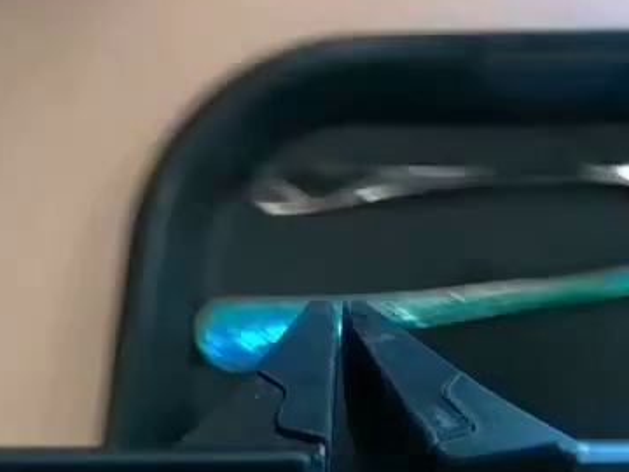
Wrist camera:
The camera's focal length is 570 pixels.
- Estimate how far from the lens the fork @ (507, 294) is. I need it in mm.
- 182 mm
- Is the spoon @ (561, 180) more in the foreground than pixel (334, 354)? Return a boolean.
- False
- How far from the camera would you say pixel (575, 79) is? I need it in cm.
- 18.2 cm
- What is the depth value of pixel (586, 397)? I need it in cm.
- 17.6 cm
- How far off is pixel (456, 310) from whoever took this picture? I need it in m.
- 0.182 m
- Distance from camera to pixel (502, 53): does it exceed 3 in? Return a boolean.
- True
